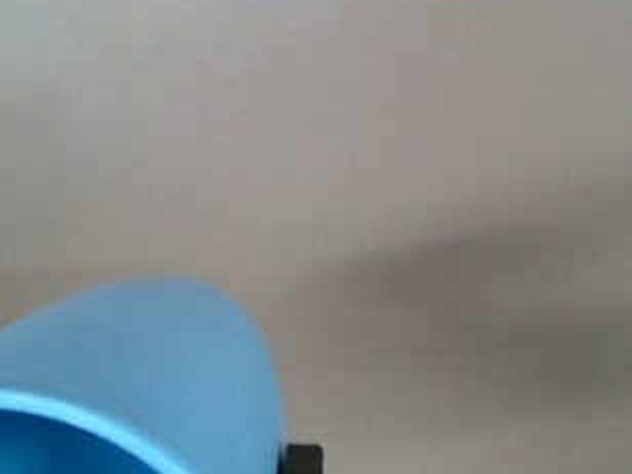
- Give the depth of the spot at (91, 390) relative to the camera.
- 0.121 m
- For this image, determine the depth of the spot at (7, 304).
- 0.410 m
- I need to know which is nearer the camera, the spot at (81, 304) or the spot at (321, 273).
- the spot at (81, 304)
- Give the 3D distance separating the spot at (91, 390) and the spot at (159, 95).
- 0.281 m
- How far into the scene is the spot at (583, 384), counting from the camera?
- 0.405 m
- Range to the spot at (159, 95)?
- 0.383 m
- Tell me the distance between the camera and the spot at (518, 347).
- 0.403 m
